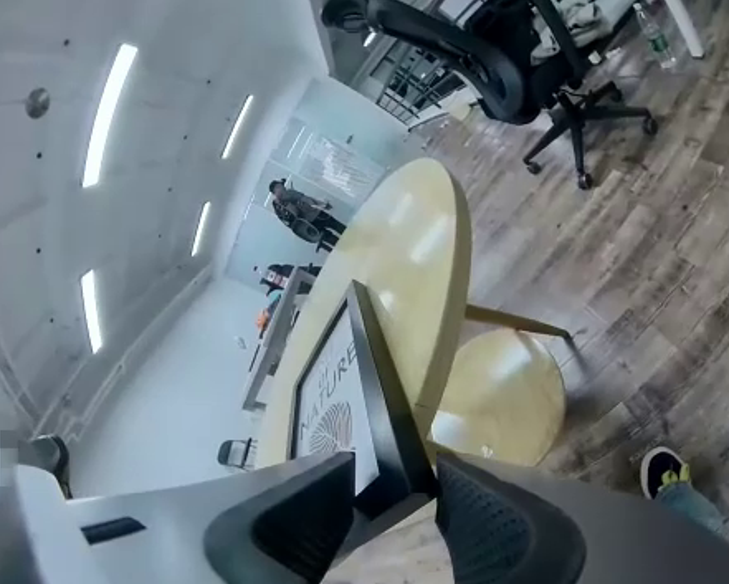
[request] Is the surface at (227, 356) nearer the camera than the surface at (486, 177) is? Answer yes or no.
[reply] no
[request] Is the surface at (311, 116) nearer the camera than the surface at (505, 320) is? Answer yes or no.
[reply] no
[request] Is the surface at (571, 240) nearer the camera than the surface at (428, 143) is? Answer yes or no.
[reply] yes
[request] What is the depth value of the surface at (247, 275)? Answer in m. Roughly is fine. Reply in plain English.
[reply] The surface at (247, 275) appears at a camera distance of 6.6 m.
